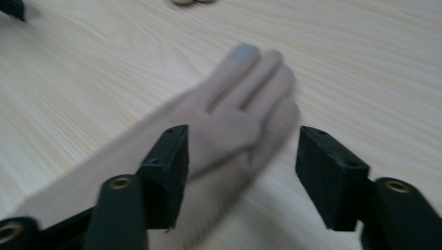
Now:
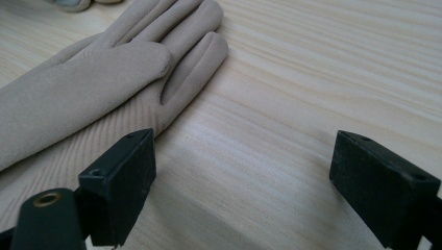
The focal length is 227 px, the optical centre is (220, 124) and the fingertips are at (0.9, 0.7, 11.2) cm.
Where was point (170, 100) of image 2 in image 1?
[256, 161]
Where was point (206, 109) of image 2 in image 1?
[279, 166]
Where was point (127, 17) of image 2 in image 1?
[218, 80]
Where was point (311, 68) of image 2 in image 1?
[369, 135]
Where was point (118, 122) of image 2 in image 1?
[216, 178]
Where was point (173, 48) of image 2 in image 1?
[257, 115]
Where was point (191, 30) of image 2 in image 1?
[270, 97]
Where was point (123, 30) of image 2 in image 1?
[215, 93]
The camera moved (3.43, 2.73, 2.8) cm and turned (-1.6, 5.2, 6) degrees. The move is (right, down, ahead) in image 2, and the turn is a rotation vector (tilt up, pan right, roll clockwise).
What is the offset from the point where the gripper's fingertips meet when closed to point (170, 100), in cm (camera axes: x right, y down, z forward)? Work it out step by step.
Match in image 1: (256, 161)
Lens distortion: small
Without the rotation = (256, 161) rotated by (1.6, -5.2, -6) degrees = (238, 151)
Disparity in x = 238 - 170 = 68 px
Pixels from centre = 238 - 220 = 18 px
Depth = (focal length · move right - pixels from centre · move ahead) / disparity = (227 · 3.43 - 18 · 2.8) / 68 = (778.61 - 50.4) / 68 = 728.21 / 68 = 10.7 cm
Right of the camera = (x - centre x) · depth / focal length = (170 - 220) · 10.7 / 227 = -2.4 cm
Down from the camera = (y - centre y) · depth / focal length = (100 - 124) · 10.7 / 227 = -1.1 cm
From the fingertips = (right, down, depth) - fingertips = (-2.4, -1.1, 10.7) - (0.9, 0.7, 11.2) = (-3.3, -1.8, -0.5) cm
Between the fingers? no
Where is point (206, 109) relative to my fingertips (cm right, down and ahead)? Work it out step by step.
Match in image 1: (279, 166)
Lens distortion: small
Without the rotation = (279, 166) rotated by (1.6, -5.2, -6) degrees = (261, 154)
Disparity in x = 261 - 206 = 55 px
Pixels from centre = 261 - 220 = 41 px
Depth = (focal length · move right - pixels from centre · move ahead) / disparity = (227 · 3.43 - 41 · 2.8) / 55 = (778.61 - 114.8) / 55 = 663.81 / 55 = 12.1 cm
Right of the camera = (x - centre x) · depth / focal length = (206 - 220) · 12.1 / 227 = -0.7 cm
Down from the camera = (y - centre y) · depth / focal length = (109 - 124) · 12.1 / 227 = -0.8 cm
From the fingertips = (right, down, depth) - fingertips = (-0.7, -0.8, 12.1) - (0.9, 0.7, 11.2) = (-1.6, -1.5, 0.9) cm
Between the fingers? maybe
